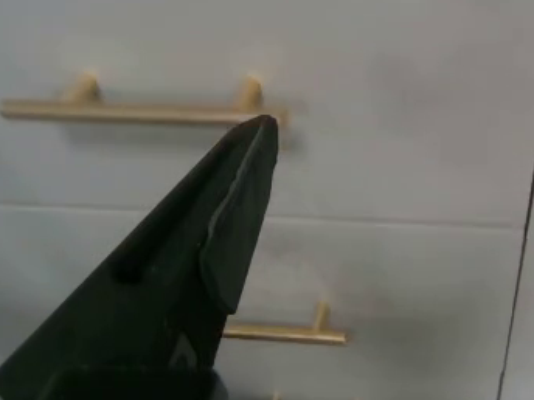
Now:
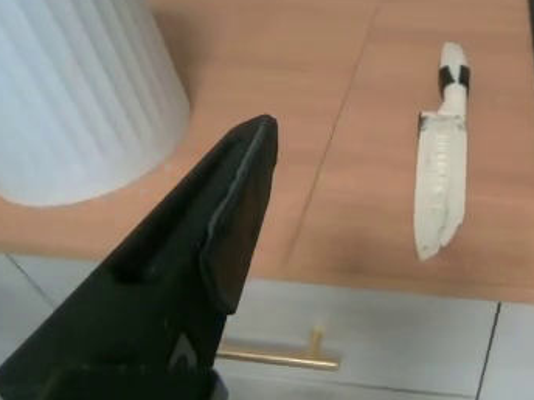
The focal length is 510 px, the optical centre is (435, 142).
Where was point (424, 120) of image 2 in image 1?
out of view
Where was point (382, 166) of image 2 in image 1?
out of view
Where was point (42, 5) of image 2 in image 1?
out of view
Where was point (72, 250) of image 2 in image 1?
out of view
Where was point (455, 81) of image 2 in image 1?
out of view
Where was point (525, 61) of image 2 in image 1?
out of view
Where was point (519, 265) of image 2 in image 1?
out of view
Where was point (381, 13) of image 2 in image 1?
out of view
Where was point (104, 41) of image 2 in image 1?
out of view
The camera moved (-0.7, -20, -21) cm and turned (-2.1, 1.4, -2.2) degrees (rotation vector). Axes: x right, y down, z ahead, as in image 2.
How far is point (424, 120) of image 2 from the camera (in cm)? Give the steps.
Match in image 1: out of view, so can't triangulate
Estimated depth ≈ 44.7 cm
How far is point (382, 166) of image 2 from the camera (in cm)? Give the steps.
Match in image 1: out of view, so can't triangulate
Estimated depth ≈ 42.3 cm
